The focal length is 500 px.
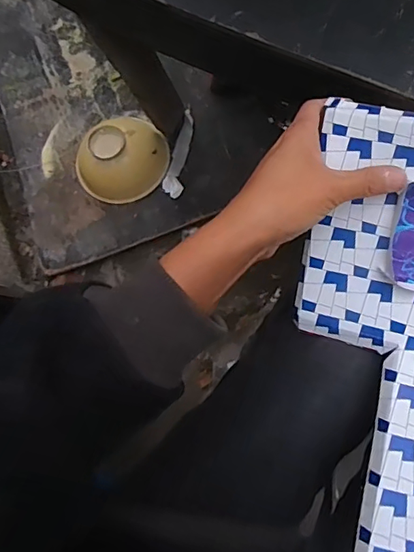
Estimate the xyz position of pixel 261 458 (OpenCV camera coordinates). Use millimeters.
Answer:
(48, 139, 411)

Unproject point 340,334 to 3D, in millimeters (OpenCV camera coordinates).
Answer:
(104, 43, 377)

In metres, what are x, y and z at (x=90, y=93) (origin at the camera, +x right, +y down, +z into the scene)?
(-0.231, -0.385, 1.067)

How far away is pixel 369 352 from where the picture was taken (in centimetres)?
37.5

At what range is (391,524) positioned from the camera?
1.104 ft

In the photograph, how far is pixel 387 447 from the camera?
1.133ft

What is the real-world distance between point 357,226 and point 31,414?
23.5cm

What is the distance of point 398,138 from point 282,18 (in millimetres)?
196

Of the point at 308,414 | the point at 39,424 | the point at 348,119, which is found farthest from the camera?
the point at 308,414

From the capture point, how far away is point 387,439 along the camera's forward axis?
0.346 meters

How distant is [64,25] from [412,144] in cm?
101.1

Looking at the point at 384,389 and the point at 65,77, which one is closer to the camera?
the point at 384,389

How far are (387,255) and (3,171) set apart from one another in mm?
899

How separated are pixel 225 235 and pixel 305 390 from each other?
0.157m

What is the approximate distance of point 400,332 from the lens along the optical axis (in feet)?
1.166

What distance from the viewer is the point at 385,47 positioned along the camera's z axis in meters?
0.412

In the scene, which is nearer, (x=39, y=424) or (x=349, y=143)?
(x=39, y=424)

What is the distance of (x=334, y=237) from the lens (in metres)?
0.368

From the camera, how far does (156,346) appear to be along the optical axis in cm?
33.2

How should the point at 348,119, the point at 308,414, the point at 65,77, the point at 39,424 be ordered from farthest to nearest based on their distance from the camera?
the point at 65,77, the point at 308,414, the point at 348,119, the point at 39,424

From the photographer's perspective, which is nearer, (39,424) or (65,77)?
(39,424)

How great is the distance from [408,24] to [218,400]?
0.383 m

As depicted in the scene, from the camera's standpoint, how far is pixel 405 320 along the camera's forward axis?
354mm
